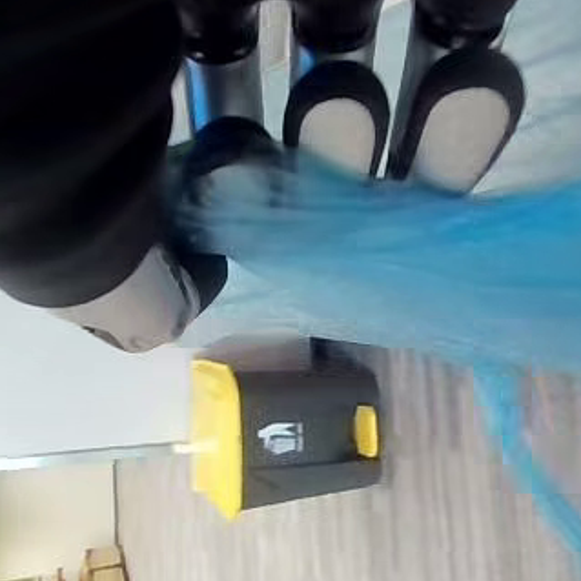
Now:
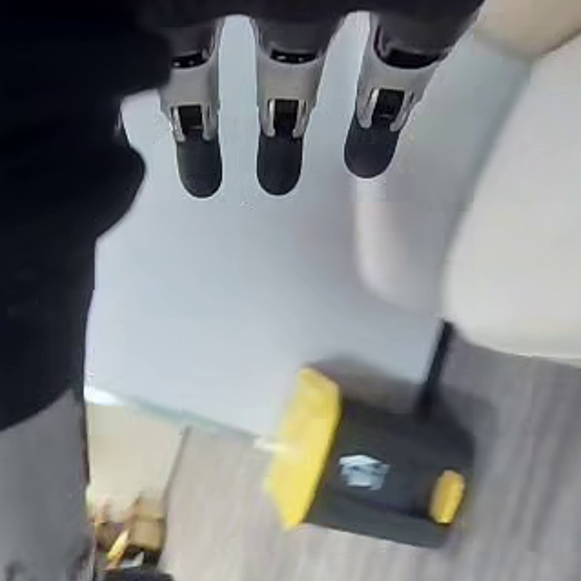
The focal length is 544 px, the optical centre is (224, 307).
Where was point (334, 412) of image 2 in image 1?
[233, 390]
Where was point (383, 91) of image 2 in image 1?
on the gripper
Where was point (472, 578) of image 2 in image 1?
[413, 497]
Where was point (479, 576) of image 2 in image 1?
[419, 492]
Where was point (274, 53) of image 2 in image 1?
on the gripper
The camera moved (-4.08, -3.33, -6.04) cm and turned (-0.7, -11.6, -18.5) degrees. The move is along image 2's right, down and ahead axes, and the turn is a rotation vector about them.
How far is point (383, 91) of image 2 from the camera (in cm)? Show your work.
In image 1: it moves with the camera, so can't triangulate
Depth: about 10.9 cm
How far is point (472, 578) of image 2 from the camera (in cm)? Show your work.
In image 1: (413, 497)
Lens distortion: small
Corrected for the turn = (413, 497) rotated by (0.7, 11.6, 18.5) degrees = (466, 578)
Disparity in x = 466 - 472 = -6 px, too small to triangulate
Depth: about 119.5 cm
